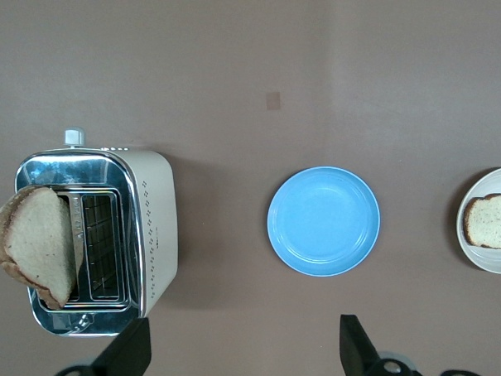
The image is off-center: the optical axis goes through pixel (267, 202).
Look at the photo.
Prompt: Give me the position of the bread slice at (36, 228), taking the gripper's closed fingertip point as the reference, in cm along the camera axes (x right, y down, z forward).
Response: (-25.3, -3.3, 19.7)

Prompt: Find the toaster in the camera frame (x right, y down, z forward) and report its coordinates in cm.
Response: (-18.5, -1.5, 39.3)

